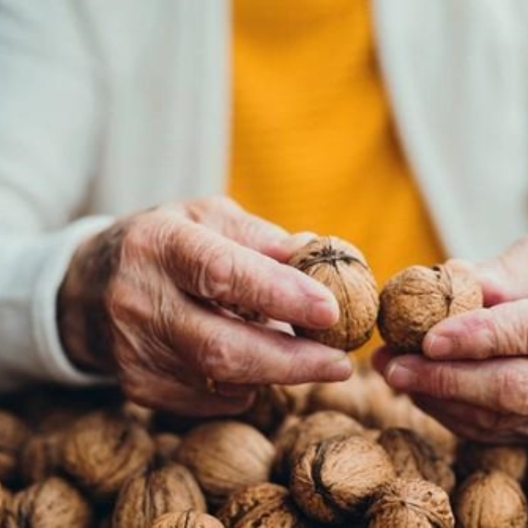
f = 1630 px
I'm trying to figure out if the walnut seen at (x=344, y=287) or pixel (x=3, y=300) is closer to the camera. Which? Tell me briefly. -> The walnut seen at (x=344, y=287), it seems.
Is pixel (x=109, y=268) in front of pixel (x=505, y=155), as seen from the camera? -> Yes
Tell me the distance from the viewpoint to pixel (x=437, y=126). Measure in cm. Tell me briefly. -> Looks like 83.3 cm.
